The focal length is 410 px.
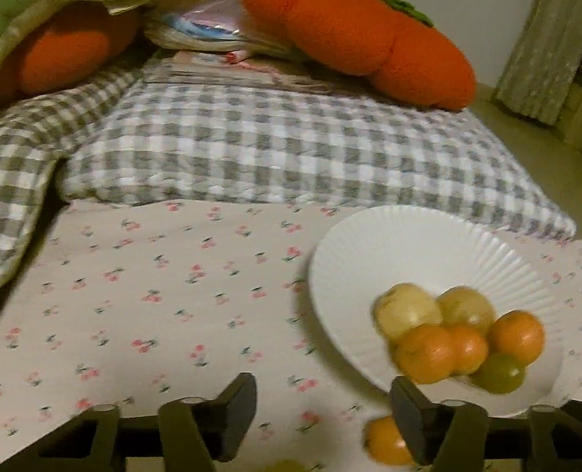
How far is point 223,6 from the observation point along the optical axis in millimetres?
535

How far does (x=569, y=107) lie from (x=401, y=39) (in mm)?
2045

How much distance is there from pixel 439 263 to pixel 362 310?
0.338 feet

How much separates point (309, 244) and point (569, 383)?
26.9 cm

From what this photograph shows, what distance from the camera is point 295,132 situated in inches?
15.89

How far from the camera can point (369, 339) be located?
260 millimetres

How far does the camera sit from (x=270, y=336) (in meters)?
0.286

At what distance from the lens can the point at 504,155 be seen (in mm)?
465

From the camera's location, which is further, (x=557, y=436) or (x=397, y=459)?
(x=397, y=459)

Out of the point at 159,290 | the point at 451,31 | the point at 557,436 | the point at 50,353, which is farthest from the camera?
the point at 451,31

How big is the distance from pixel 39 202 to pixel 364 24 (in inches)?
15.28

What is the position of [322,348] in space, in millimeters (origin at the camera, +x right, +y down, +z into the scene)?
(22, 80, 282)

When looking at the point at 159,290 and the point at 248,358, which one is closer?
the point at 248,358

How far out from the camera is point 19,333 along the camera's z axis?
0.256 m

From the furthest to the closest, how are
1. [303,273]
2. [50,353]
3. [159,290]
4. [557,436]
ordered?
1. [303,273]
2. [159,290]
3. [50,353]
4. [557,436]

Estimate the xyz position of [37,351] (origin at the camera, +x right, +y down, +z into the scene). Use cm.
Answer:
(-18.8, 7.7, 24.8)

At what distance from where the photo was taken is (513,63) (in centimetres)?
191.1

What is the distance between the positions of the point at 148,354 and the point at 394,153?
306mm

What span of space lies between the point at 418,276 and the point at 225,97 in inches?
10.96

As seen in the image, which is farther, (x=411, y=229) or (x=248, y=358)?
(x=411, y=229)

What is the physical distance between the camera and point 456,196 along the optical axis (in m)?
0.418

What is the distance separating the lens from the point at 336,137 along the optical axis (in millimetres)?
409

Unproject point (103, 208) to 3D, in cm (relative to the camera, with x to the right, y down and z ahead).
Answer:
(-18.4, -3.1, 37.1)
